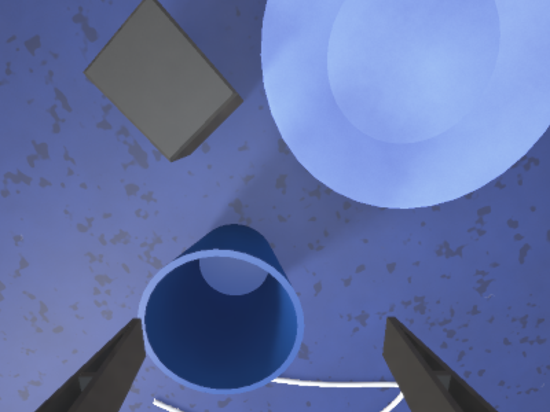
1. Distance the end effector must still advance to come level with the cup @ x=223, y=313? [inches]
3.5 inches.
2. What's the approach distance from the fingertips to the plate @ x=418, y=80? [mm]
108 millimeters.
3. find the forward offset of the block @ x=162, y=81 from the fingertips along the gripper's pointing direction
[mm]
62 millimeters.
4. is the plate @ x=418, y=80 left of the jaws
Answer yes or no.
No.
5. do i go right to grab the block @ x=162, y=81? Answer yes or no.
No.
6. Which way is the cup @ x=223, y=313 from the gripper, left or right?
Left.
